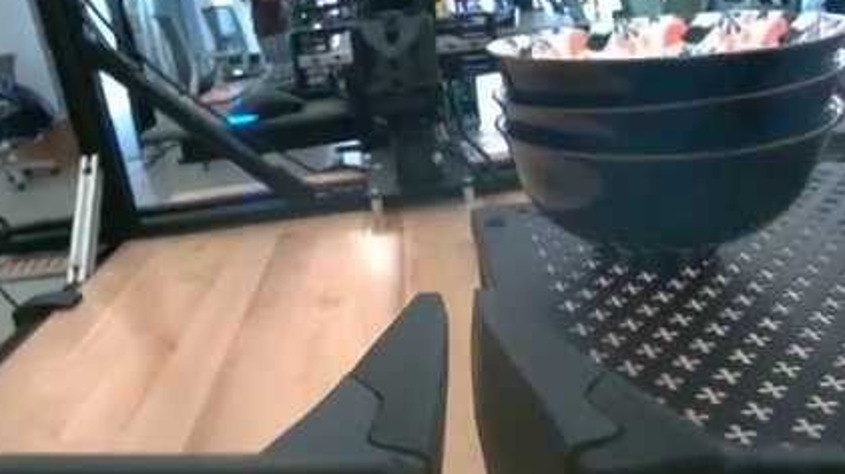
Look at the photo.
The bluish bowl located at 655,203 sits 13 cm from the gripper's fingertips.
